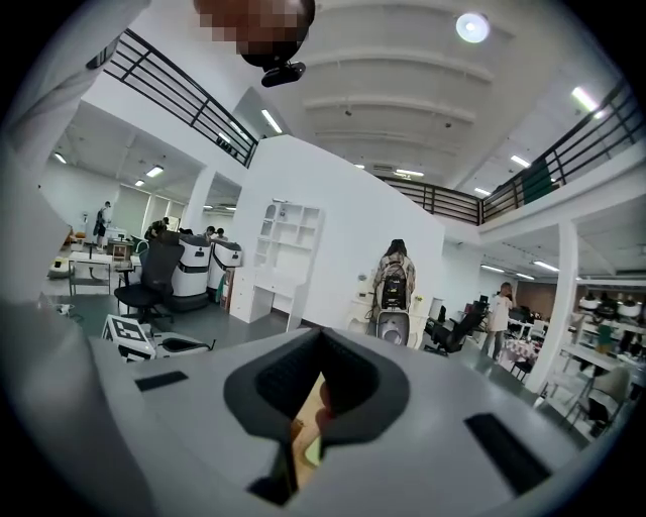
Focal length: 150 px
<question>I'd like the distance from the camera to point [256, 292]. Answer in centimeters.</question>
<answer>197.5 cm.</answer>
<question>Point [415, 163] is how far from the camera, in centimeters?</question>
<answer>Around 511.0 cm.</answer>
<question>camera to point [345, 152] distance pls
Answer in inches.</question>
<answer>Around 233.1 in.</answer>
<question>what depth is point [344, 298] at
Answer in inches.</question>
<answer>Roughly 85.5 in from the viewpoint.</answer>
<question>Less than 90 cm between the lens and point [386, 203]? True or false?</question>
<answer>false</answer>
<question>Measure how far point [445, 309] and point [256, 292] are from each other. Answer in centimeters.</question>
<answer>~487.7 cm</answer>
